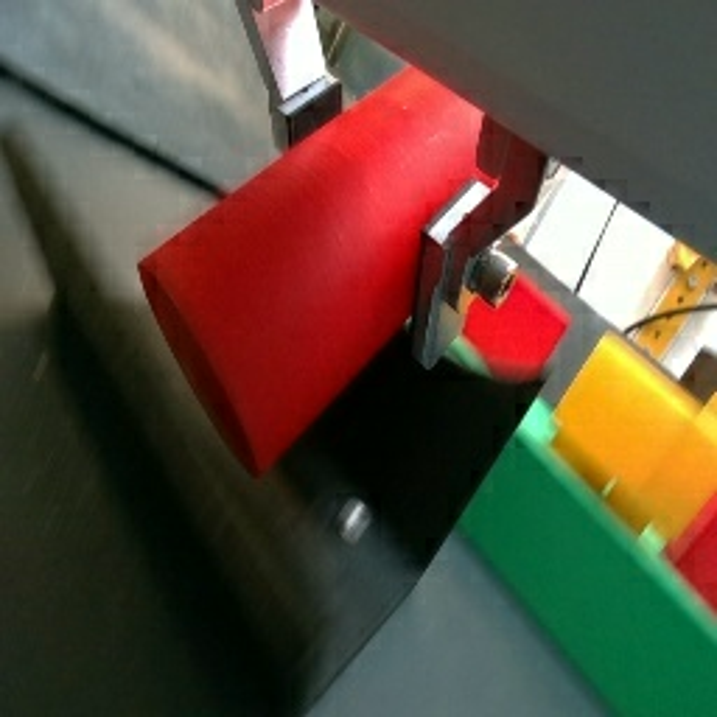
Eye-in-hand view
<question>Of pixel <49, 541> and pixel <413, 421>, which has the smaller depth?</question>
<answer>Pixel <49, 541> is the nearer one.</answer>
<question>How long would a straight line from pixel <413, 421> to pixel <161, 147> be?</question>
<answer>I'd say 0.267 m.</answer>
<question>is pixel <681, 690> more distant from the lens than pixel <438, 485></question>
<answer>yep</answer>
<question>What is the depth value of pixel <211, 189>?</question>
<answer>Roughly 0.367 m.</answer>
